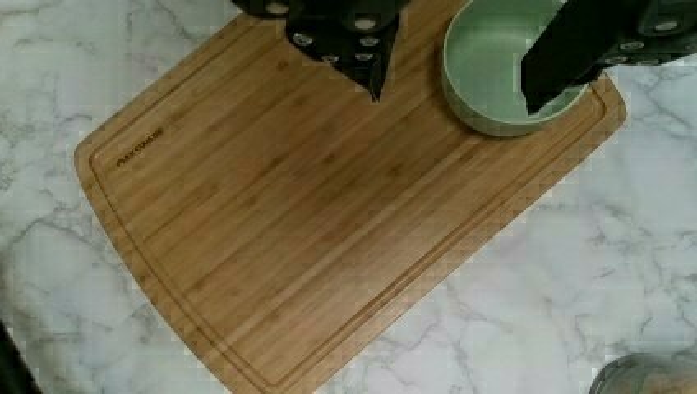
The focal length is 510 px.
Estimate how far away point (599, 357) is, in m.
0.411
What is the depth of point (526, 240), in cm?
42.6
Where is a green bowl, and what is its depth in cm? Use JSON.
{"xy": [492, 74], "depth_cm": 43.4}
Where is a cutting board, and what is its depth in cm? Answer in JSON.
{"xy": [329, 214], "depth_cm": 42.5}
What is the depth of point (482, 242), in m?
0.423
